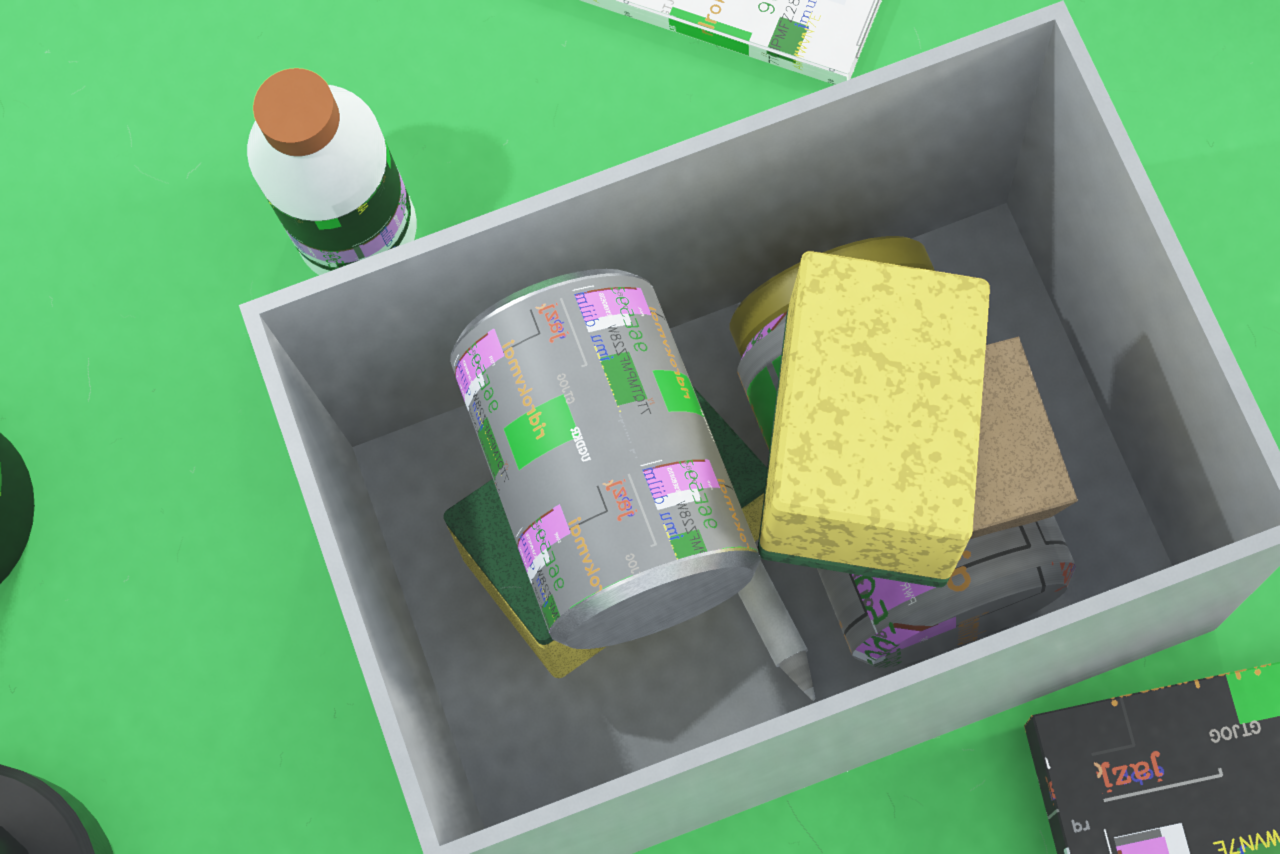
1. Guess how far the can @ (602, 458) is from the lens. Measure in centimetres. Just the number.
69.4
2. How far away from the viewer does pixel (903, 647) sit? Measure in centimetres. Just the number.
80.0
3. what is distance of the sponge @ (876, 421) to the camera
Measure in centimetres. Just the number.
70.6
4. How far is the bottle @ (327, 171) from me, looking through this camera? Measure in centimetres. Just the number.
82.3
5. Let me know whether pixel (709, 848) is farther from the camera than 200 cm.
No.
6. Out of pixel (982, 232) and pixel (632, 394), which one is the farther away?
pixel (982, 232)
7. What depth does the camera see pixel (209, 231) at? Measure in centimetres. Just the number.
92.7
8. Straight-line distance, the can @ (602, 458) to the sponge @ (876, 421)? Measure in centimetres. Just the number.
9.0
